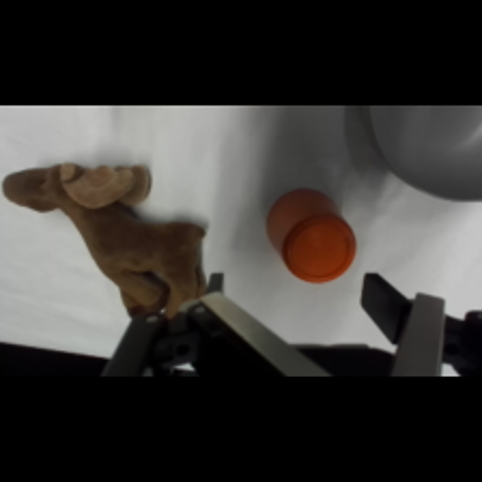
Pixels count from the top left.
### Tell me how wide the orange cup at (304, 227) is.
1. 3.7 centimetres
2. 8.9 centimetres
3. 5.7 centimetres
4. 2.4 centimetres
3

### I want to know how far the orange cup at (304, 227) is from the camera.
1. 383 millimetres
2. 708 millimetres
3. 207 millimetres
3

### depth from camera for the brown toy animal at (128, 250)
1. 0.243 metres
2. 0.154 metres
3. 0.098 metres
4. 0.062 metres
1

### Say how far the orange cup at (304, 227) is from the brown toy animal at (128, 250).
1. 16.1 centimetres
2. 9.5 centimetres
1

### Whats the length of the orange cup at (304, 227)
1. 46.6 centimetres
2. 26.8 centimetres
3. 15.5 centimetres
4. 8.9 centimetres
4

